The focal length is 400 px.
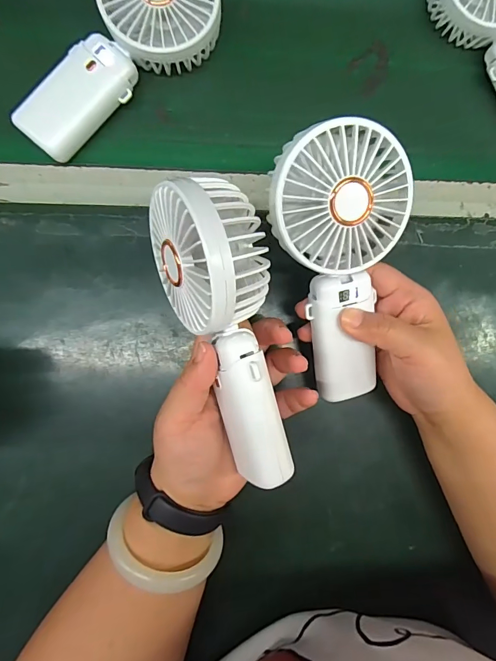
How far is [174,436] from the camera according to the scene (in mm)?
244

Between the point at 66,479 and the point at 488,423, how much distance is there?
308 millimetres

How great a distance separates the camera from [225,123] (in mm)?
334

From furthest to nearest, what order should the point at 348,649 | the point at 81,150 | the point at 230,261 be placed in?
the point at 81,150 > the point at 348,649 > the point at 230,261

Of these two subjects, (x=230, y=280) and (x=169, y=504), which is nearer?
(x=230, y=280)

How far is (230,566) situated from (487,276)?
1.050ft

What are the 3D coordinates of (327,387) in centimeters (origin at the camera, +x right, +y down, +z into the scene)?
(5.8, 4.1, 28.7)

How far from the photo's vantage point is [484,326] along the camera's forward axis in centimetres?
33.4

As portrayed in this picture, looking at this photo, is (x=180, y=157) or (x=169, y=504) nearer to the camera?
(x=169, y=504)

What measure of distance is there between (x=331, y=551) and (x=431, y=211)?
29.9 centimetres

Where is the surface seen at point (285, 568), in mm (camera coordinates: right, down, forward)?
(31, 190, 327)

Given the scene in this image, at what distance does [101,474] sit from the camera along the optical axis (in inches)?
12.40

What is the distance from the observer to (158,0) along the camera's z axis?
0.288 metres

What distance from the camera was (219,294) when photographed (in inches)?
8.07

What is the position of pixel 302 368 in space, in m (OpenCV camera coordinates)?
(0.036, 0.025, 0.259)

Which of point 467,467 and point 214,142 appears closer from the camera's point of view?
point 467,467

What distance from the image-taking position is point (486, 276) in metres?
0.333

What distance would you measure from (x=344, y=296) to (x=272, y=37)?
25.1 cm

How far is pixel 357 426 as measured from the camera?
32.8cm

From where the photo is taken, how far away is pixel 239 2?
13.34 inches

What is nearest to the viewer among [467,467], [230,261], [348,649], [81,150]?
[230,261]

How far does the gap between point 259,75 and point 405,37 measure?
5.38 inches

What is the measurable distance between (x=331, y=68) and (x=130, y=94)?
0.174 metres
